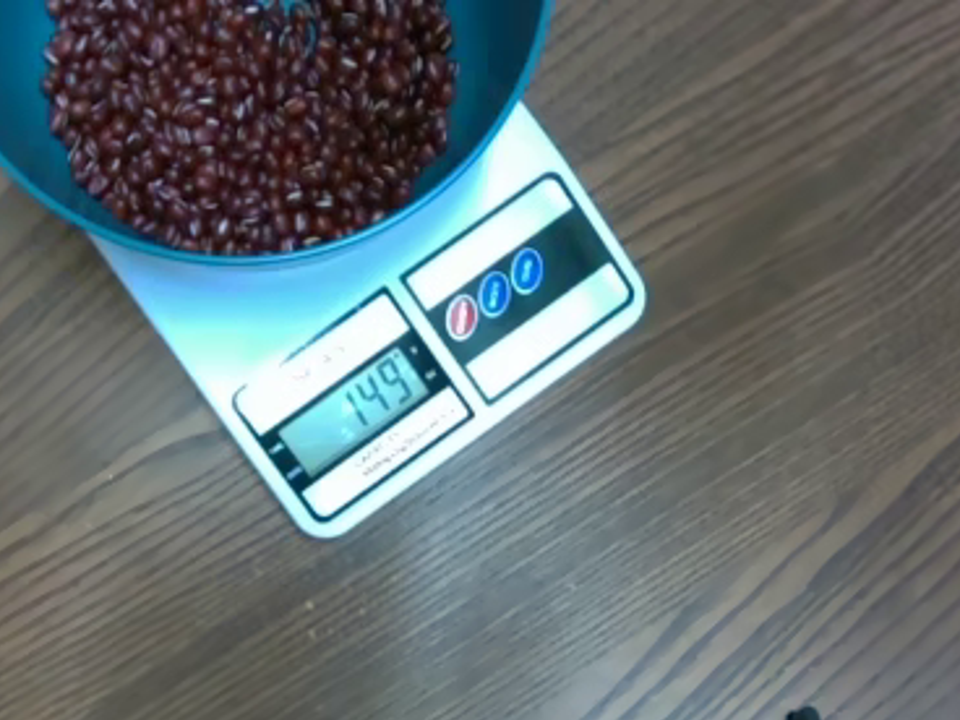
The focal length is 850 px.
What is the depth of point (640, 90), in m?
0.33
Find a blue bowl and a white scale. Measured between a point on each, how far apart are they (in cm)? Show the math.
Blue bowl: pixel (1, 66), depth ≈ 24.8 cm
White scale: pixel (366, 353), depth ≈ 30.0 cm
Gap in the image plane ≈ 13.3 cm
Depth gap = 30.0 - 24.8 = 5.2 cm
Distance = sqrt(gap in the image plane^2 + depth gap^2) = sqrt(13.3^2 + 5.2^2) = 14.3 cm
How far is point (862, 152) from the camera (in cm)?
32.6
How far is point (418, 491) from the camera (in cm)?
31.8
